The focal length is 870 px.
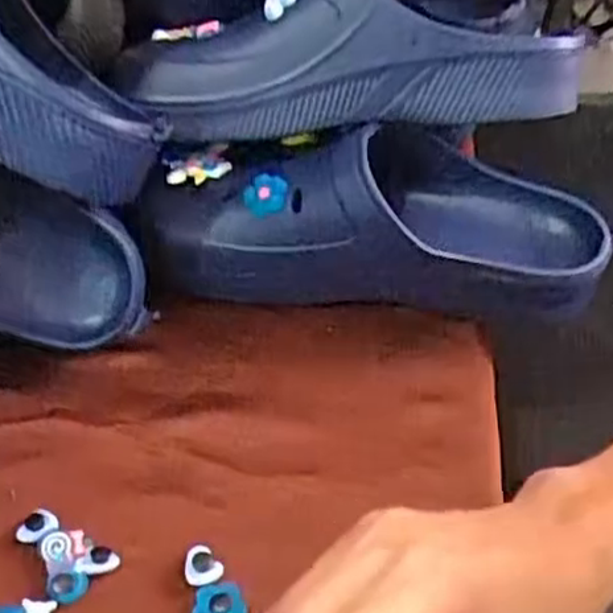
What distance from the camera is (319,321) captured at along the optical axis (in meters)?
0.509

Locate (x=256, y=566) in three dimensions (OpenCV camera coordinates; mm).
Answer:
(-24, 127, 411)

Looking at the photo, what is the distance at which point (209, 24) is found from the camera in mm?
497

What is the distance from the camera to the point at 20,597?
397mm

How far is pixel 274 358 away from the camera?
1.622ft

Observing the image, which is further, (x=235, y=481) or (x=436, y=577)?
(x=235, y=481)

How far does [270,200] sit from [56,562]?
228 millimetres

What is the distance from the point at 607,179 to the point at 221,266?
616 mm

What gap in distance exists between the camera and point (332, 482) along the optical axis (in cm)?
44.5

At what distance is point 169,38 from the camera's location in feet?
1.665

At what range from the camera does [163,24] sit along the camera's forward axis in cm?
50.7

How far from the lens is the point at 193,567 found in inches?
15.94

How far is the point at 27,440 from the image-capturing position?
0.463 m

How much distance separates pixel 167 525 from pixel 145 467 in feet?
0.127

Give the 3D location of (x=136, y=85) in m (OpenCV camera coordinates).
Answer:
(-0.093, -0.120, 0.486)

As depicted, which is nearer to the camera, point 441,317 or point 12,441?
point 12,441

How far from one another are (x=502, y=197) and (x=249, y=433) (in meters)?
0.220

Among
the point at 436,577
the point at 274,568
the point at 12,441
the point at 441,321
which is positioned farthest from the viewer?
the point at 441,321

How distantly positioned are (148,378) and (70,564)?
0.122 m

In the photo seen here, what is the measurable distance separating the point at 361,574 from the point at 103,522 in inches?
8.56

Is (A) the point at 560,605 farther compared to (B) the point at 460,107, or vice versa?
(B) the point at 460,107

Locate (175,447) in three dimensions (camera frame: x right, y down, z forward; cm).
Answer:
(-7.1, 7.7, 46.1)

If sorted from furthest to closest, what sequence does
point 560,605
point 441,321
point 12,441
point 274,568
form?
1. point 441,321
2. point 12,441
3. point 274,568
4. point 560,605
